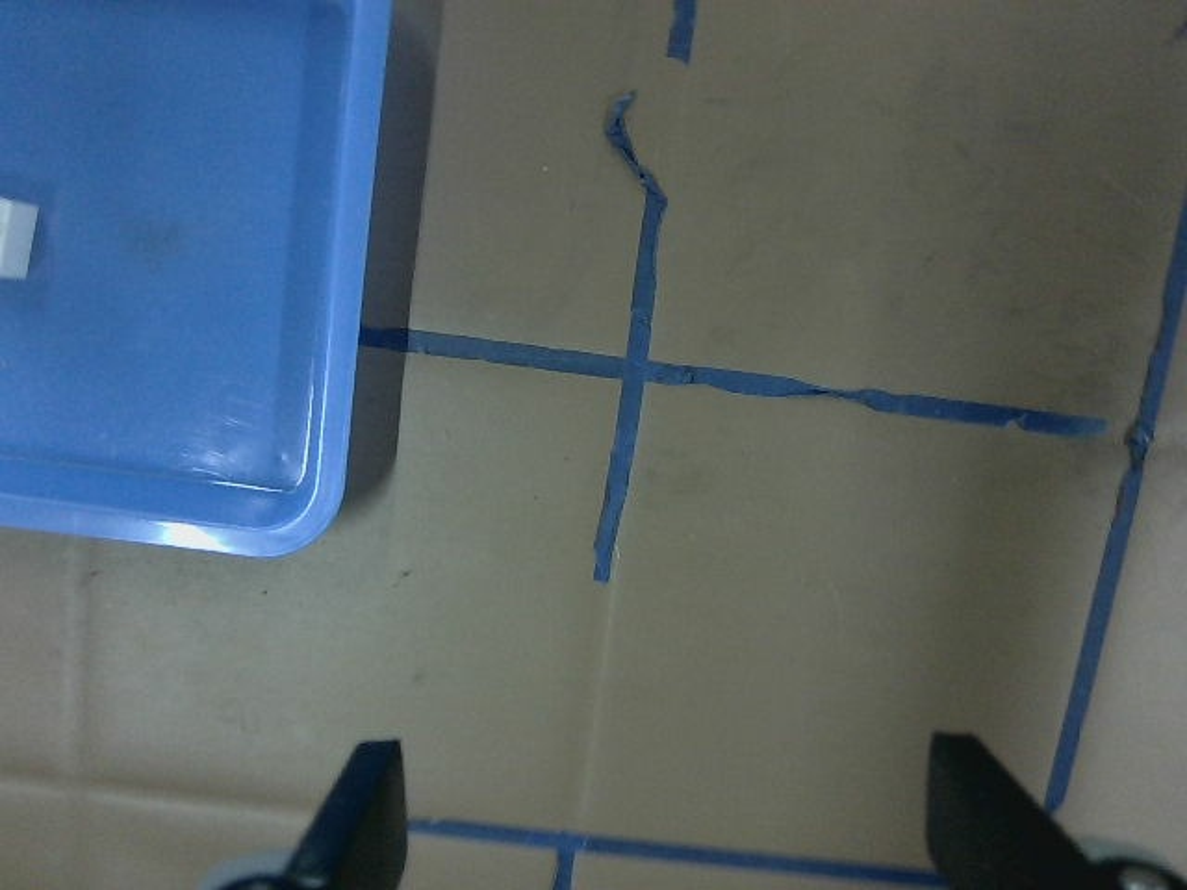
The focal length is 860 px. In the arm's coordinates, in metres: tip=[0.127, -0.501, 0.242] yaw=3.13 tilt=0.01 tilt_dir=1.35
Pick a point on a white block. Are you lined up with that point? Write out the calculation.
White block: at (19, 217)
Going straight down, the gripper lands at: (626, 516)
Error right in the image ≈ -0.261 m
Error up in the image ≈ 0.138 m
Image right, in the arm's axes = (cos(yaw), sin(yaw)) = (cos(3.13), sin(3.13)) = (-1.000, 0.012)
Image up, in the arm's axes = (-sin(yaw), cos(yaw)) = (-0.012, -1.000)
Move = error right × image right + error up × image up = -0.261 × (-1.000, 0.012) + 0.138 × (-0.012, -1.000) = (0.259, -0.141) m
New position = tip + move = (0.127, -0.501) + (0.259, -0.141) = (0.386, -0.642) m
Distance to move = √(0.259² + (-0.141)²) = 0.295 m
Lined up (within 0.02 m)? 0.295 ≥ 0.02, so no
